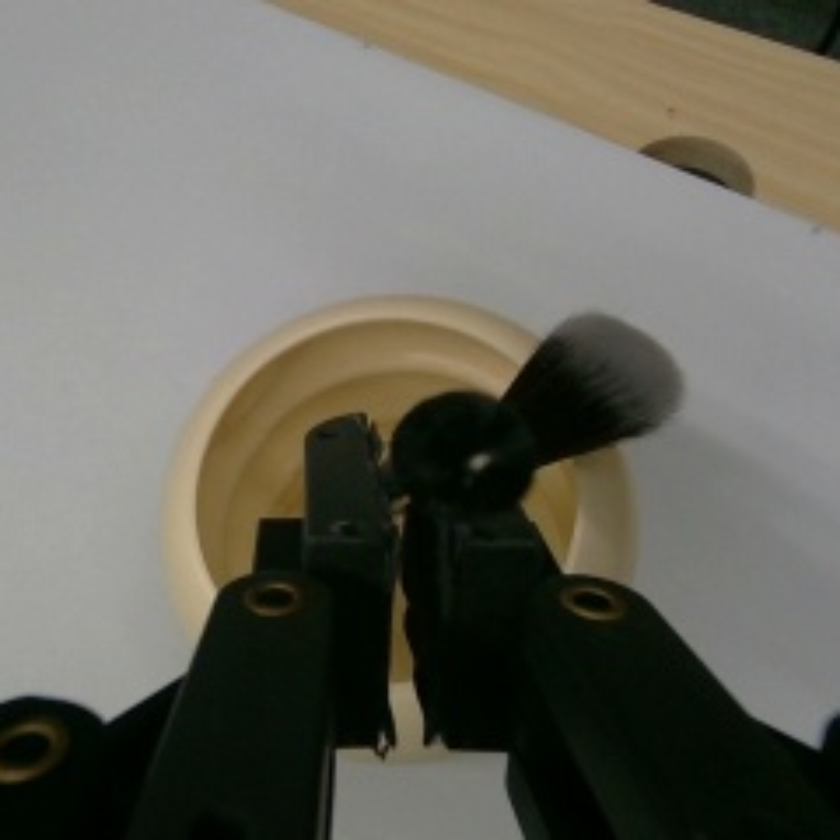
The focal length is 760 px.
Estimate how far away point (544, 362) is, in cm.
13.3
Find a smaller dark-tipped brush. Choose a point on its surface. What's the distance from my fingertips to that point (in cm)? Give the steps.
Where the fingertips would meet: pixel (370, 464), depth ≈ 11.2 cm
Smaller dark-tipped brush: pixel (593, 393), depth ≈ 12.7 cm
Ahead = object depth − fingertip depth = 12.7 − 11.2 = 1.5 cm
Right of the fingertips ≈ 3.9 cm
Down from the fingertips ≈ -1.1 cm
Total distance = √(ahead² + right² + down²) = √(1.5² + 3.9² + (-1.1)²) = 4.3 cm
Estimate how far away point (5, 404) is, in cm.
30.3
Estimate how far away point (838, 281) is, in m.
0.251
